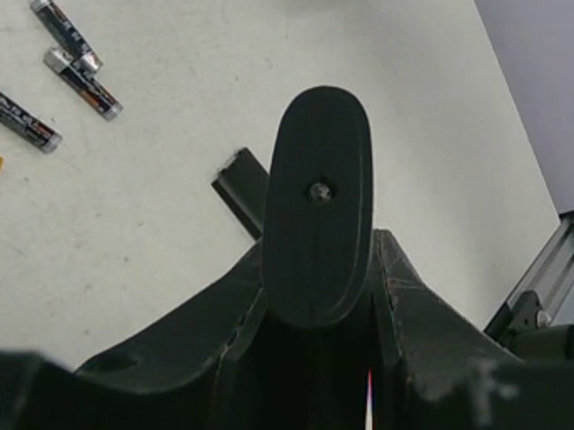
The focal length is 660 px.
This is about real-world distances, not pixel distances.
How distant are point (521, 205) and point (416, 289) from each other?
64.7 cm

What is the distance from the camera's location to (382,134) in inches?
20.83

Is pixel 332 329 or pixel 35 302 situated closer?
pixel 332 329

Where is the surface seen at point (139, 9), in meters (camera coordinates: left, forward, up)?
(0.083, 0.371, 0.116)

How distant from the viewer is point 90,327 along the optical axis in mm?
309

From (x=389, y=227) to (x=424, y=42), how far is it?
22.3cm

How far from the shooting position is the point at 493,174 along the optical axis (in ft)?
2.188

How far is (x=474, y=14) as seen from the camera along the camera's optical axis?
0.742 meters

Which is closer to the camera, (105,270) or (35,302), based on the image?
(35,302)

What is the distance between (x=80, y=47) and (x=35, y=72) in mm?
25

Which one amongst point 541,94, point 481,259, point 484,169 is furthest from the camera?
point 541,94

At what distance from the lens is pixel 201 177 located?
376 millimetres

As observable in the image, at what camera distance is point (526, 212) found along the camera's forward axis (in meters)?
0.713

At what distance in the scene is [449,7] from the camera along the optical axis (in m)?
0.691

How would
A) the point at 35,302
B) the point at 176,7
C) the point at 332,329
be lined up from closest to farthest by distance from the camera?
the point at 332,329
the point at 35,302
the point at 176,7

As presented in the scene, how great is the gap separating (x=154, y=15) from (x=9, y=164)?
0.427 ft

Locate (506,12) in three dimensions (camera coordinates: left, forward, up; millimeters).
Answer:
(-267, 760, 246)

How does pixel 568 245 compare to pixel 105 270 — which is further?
pixel 568 245

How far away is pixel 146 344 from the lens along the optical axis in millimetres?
85

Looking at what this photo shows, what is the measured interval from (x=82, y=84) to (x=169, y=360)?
27.4 centimetres

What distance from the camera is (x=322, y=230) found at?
8.8cm

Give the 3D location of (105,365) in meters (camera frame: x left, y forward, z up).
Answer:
(0.020, 0.077, -0.017)

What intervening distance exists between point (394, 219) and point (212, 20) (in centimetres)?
20.7
